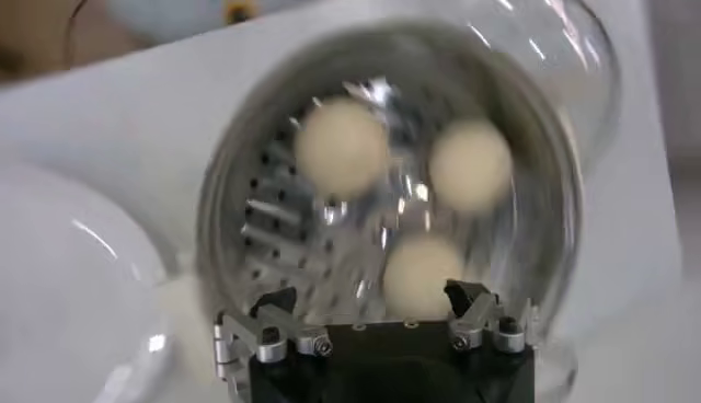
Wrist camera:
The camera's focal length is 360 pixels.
> Let me know whether the spot at pixel (x=105, y=203) is farther from the camera than 0.6 metres. (yes/no)
No
> Can you measure the spot at pixel (x=418, y=303) to the spot at pixel (x=283, y=211)? I need it in m.
0.135
> Estimate how far from the lens the spot at pixel (x=209, y=355) is. I need it in m.
0.249
> Depth-wise, which is further back, the spot at pixel (x=418, y=303) or the spot at pixel (x=606, y=358)?
spot at pixel (x=606, y=358)
> Give an estimate of the distance between the spot at pixel (x=606, y=358) and the spot at pixel (x=540, y=77). I need it in m.
0.433
> Roughly how far is the spot at pixel (x=209, y=355) from the spot at pixel (x=105, y=203) in the actual scene? I need it in m.
0.238
